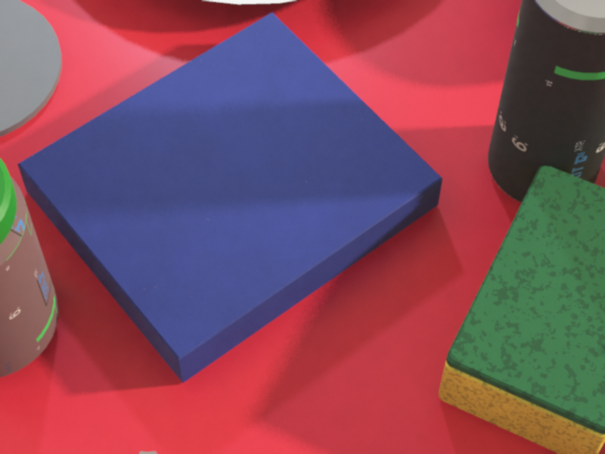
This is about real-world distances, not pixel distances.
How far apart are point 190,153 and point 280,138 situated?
4.3 centimetres

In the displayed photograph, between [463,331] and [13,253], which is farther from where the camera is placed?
[463,331]

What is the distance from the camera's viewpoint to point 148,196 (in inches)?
22.72

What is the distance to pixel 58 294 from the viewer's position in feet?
1.895

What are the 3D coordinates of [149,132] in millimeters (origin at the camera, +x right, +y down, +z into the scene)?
(-72, -44, 596)

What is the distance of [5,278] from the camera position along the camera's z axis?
495 millimetres

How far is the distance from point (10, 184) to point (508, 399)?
0.710 ft

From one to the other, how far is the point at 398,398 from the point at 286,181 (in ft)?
0.365

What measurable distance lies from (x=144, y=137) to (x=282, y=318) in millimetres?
108

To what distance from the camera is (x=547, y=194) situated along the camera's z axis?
559mm

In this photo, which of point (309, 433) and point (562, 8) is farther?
point (309, 433)

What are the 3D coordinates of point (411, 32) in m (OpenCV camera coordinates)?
(0.056, -0.101, 0.661)

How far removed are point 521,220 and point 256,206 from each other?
11.8cm

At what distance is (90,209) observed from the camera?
1.881ft

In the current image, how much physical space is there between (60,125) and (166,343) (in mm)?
148

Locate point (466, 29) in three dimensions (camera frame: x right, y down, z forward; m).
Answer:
(0.086, -0.103, 0.662)

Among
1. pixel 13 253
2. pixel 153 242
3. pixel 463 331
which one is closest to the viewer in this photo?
pixel 13 253

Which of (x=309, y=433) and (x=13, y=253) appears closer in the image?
(x=13, y=253)

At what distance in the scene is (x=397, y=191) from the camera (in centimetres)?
57.9

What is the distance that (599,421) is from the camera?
1.648 ft

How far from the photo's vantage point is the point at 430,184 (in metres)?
0.581

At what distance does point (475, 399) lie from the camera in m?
0.533

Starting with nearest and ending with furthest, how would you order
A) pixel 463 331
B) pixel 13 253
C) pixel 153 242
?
pixel 13 253 → pixel 463 331 → pixel 153 242
